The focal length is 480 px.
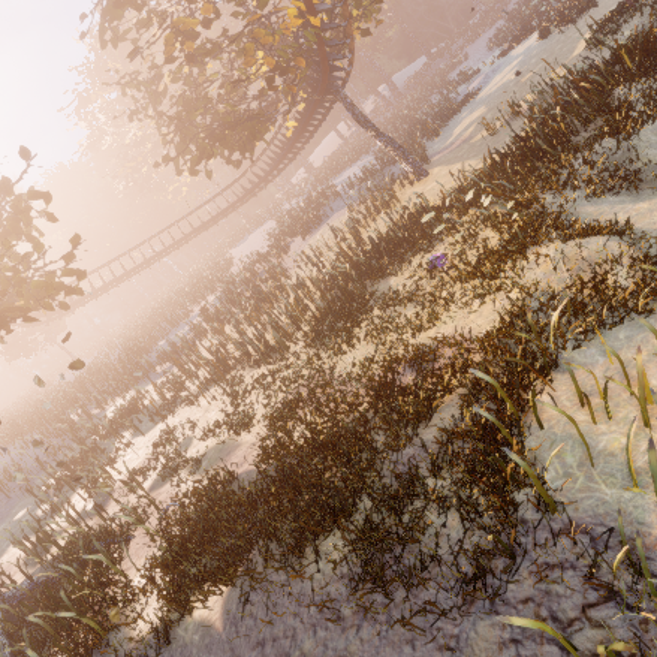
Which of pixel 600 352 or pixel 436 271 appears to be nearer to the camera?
pixel 600 352

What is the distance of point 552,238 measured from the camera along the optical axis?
10.8m

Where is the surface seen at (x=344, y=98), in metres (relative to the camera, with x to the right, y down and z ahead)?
(0.83, -11.97, 24.49)

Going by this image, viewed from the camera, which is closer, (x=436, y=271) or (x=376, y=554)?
(x=376, y=554)

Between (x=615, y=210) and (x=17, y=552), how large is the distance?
20054 mm

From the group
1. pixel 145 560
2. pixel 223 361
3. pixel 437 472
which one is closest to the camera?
pixel 437 472

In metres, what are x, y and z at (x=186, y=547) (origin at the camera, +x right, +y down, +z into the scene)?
(-2.99, 4.56, 10.11)

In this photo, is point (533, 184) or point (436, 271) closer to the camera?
point (533, 184)

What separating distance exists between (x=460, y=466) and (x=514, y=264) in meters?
5.77

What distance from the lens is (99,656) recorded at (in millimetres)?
9113

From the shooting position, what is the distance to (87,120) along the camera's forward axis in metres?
52.6

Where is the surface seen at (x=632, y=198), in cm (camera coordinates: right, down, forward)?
(722, -312, 1142)

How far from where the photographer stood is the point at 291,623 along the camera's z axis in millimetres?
6929

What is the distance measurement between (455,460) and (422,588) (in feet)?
5.71

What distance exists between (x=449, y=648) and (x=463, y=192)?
15938 millimetres

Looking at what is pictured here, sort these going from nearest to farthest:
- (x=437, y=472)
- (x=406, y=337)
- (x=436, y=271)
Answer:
1. (x=437, y=472)
2. (x=406, y=337)
3. (x=436, y=271)

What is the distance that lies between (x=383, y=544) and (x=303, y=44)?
1983 cm

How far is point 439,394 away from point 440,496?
9.95ft

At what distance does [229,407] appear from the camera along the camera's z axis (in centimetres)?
1581

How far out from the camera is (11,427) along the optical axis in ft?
96.4

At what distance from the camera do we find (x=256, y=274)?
27.7 m

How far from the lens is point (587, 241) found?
9.82 meters

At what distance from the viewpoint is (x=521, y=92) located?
82.2 ft
